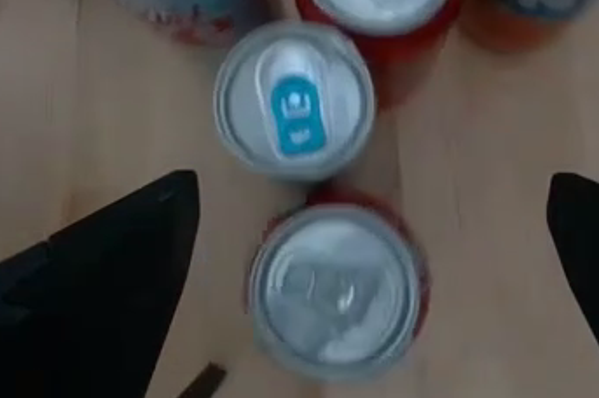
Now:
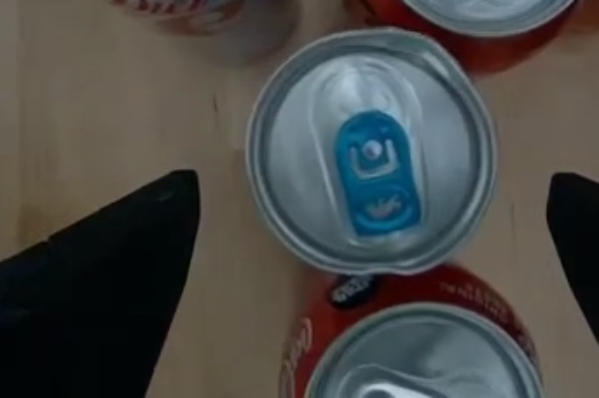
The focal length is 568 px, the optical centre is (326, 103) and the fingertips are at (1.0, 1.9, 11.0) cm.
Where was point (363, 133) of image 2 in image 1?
[288, 88]
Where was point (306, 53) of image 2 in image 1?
[255, 39]
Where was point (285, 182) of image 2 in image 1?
[240, 120]
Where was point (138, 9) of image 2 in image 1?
[156, 22]
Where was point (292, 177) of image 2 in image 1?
[245, 117]
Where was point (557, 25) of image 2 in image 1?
[439, 28]
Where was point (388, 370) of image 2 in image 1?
[310, 255]
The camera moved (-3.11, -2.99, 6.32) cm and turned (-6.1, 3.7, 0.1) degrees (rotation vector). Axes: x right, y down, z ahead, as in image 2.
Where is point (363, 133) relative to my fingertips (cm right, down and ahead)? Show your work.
In image 1: (288, 88)
Lens distortion: small
Corrected for the turn = (288, 88) rotated by (6.1, -3.7, -0.1) degrees = (250, 27)
Shift in x = 250 − 363 = -113 px
Pixels from centre = 250 − 326 = -76 px
Depth = (focal length × move right − pixels from centre × move ahead) / shift = (568 × (-3.11) − (-76) × 6.32) / (-113) = (-1766.48 − (-480.32)) / (-113) = -1286.16 / (-113) = 11.4 cm
Right of the camera = (x − centre x) × depth / focal length = (363 − 326) × 11.4 / 568 = 0.7 cm
Down from the camera = (y − centre y) × depth / focal length = (133 − 103) × 11.4 / 568 = 0.6 cm
From the fingertips = (right, down, depth) − fingertips = (0.7, 0.6, 11.4) − (1.0, 1.9, 11.0) = (-0.3, -1.3, 0.4) cm
Between the fingers? maybe
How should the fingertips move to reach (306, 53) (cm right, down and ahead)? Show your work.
In image 1: (255, 39)
Lens distortion: small
Corrected for the turn = (255, 39) rotated by (6.1, -3.7, -0.1) degrees = (216, -24)
Shift in x = 216 − 306 = -90 px
Pixels from centre = 216 − 326 = -110 px
Depth = (focal length × move right − pixels from centre × move ahead) / shift = (568 × (-3.11) − (-110) × 6.32) / (-90) = (-1766.48 − (-695.2)) / (-90) = -1071.28 / (-90) = 11.9 cm
Right of the camera = (x − centre x) × depth / focal length = (306 − 326) × 11.9 / 568 = -0.4 cm
Down from the camera = (y − centre y) × depth / focal length = (53 − 103) × 11.9 / 568 = -1.0 cm
From the fingertips = (right, down, depth) − fingertips = (-0.4, -1.0, 11.9) − (1.0, 1.9, 11.0) = (-1.4, -2.9, 0.9) cm
Between the fingers? no
